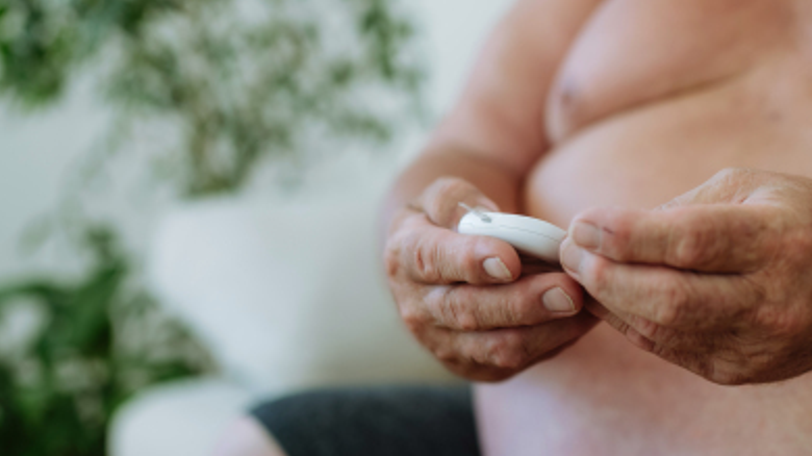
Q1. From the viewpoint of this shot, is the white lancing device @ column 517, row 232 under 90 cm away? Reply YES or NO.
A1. YES.

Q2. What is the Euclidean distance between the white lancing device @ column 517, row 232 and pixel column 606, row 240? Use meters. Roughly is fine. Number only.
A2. 0.08

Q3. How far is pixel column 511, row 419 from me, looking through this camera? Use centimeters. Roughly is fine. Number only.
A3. 77

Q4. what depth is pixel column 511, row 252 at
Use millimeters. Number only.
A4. 552

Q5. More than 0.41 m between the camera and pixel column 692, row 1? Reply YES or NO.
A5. YES.

